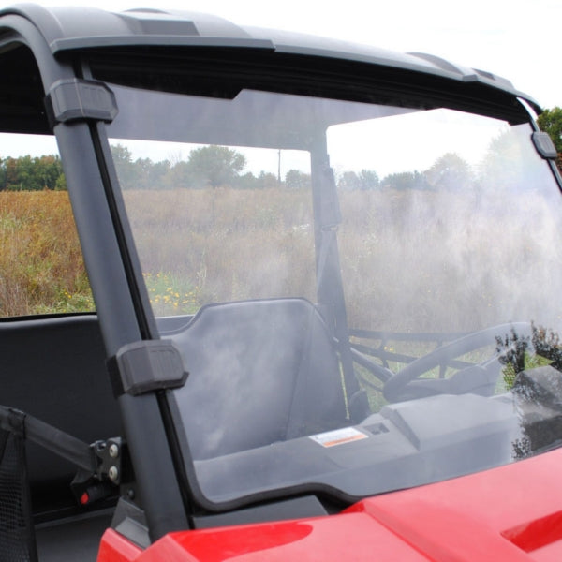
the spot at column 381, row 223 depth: 2.5 metres
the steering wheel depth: 2.3 metres
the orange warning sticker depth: 2.2 metres
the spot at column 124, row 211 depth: 2.0 metres
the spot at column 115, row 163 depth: 2.1 metres
